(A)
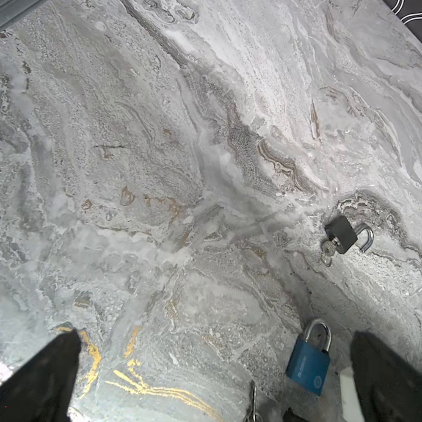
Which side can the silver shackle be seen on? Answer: right
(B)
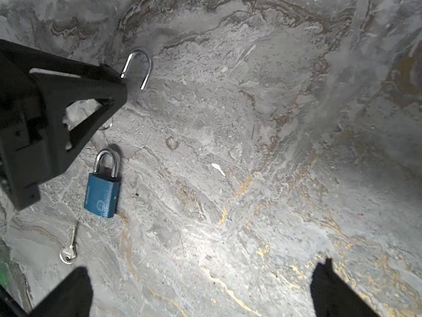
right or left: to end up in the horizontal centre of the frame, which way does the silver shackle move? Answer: right
